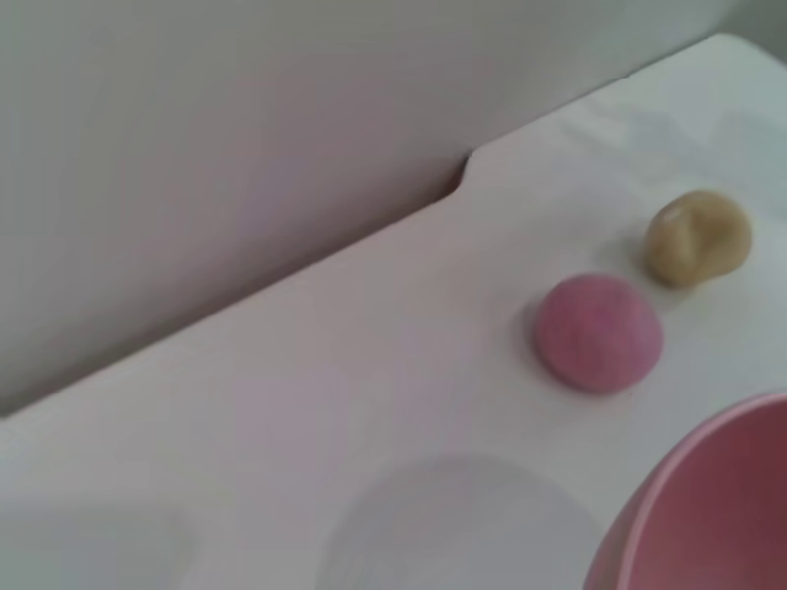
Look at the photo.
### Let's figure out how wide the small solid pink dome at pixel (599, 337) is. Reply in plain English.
The real-world width of the small solid pink dome at pixel (599, 337) is close to 6.4cm.

